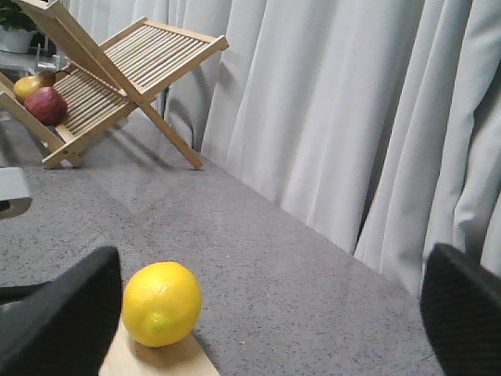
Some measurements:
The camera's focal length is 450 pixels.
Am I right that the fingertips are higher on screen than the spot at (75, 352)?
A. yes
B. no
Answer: A. yes
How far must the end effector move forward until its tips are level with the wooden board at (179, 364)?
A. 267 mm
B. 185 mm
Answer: B. 185 mm
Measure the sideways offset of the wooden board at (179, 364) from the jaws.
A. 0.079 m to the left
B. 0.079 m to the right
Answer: A. 0.079 m to the left
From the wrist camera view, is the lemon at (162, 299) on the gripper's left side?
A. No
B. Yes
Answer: B. Yes
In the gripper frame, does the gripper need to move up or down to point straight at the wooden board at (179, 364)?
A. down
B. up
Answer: A. down
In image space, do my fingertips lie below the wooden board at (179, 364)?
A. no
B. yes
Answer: A. no
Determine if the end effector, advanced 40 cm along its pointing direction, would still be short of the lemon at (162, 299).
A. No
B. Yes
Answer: A. No
